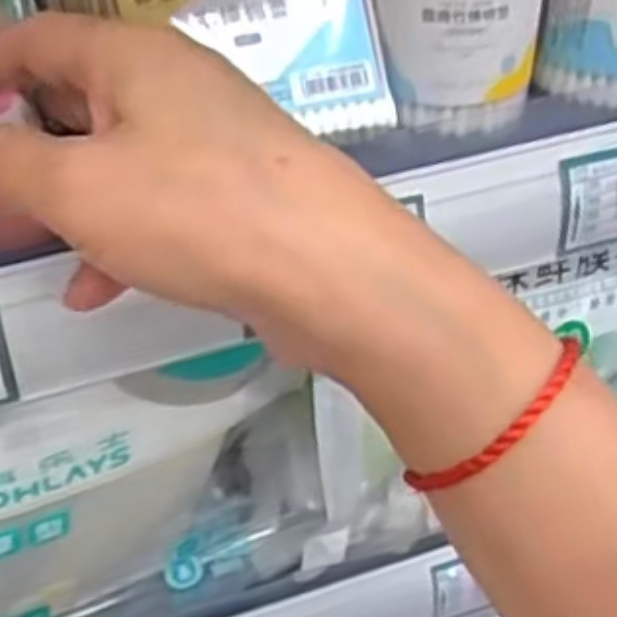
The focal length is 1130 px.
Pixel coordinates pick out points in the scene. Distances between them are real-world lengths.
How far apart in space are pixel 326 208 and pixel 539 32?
18.3cm

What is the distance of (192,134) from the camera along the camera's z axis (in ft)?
0.782

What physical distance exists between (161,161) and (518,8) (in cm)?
16.4

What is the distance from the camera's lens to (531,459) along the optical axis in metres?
0.230

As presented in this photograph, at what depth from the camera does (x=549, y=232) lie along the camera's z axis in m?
0.388

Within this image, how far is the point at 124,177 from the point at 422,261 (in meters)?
0.065

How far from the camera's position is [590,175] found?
382 millimetres

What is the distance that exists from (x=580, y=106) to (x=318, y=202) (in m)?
0.193

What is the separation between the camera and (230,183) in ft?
0.762

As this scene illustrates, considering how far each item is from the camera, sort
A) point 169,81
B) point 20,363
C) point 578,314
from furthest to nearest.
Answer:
point 578,314 → point 20,363 → point 169,81

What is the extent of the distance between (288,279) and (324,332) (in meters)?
0.013

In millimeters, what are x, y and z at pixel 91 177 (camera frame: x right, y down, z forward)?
(-47, -28, 242)

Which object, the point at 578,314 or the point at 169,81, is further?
the point at 578,314

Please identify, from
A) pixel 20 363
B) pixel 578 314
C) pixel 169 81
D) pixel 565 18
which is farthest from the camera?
pixel 578 314

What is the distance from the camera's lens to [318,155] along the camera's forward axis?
241mm

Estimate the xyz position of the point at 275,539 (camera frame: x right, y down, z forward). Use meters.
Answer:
(-0.015, 0.105, 0.510)

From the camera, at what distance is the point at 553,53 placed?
38.8cm

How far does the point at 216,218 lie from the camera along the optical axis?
23.1 cm

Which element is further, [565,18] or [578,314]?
[578,314]

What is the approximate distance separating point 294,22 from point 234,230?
5.51 inches

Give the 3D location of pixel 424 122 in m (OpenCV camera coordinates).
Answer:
(0.038, -0.061, 0.374)

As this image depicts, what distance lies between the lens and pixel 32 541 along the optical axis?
1.286 ft
